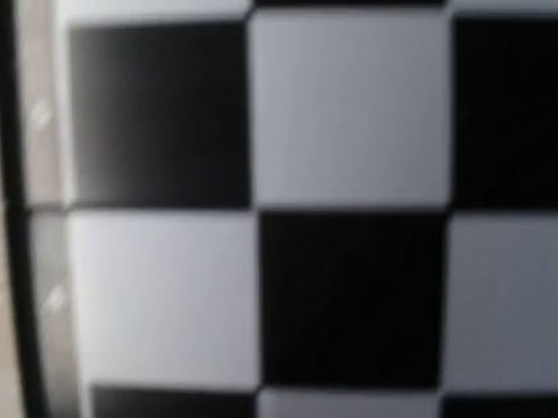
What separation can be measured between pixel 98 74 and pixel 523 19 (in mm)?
70

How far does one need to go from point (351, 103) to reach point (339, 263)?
0.086 ft

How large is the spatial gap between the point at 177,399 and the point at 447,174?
61mm

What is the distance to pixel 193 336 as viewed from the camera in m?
0.117

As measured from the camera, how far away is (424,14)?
105mm

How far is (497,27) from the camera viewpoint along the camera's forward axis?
10.5cm

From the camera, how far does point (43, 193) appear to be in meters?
0.114

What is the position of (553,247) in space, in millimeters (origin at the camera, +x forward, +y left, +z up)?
(110, -46, -6)

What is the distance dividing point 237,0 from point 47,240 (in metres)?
0.053

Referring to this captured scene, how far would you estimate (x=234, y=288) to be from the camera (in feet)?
0.377

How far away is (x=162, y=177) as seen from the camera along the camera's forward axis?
112 mm

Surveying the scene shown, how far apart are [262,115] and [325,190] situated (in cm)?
1.6

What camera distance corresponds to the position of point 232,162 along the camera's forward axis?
0.364ft

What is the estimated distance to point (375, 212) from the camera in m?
0.111

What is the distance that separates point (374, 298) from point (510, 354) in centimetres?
2.6

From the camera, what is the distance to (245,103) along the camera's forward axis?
0.358 ft

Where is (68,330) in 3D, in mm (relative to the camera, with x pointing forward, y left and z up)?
(118, 38, -22)

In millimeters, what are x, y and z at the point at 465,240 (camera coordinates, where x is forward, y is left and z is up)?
(111, -30, -5)
